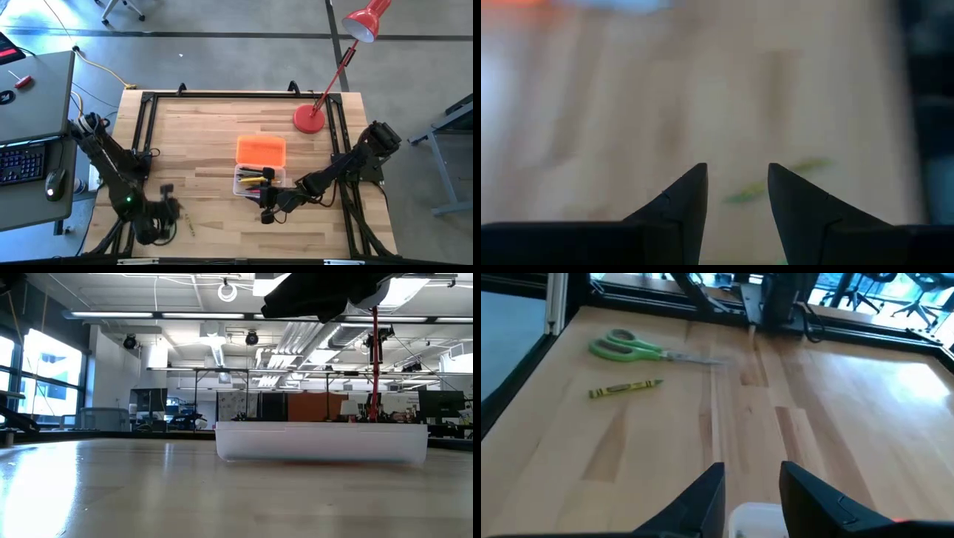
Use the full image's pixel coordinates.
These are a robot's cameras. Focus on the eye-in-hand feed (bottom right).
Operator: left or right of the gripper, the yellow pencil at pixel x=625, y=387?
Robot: left
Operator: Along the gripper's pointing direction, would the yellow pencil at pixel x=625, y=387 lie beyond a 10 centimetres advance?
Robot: Yes
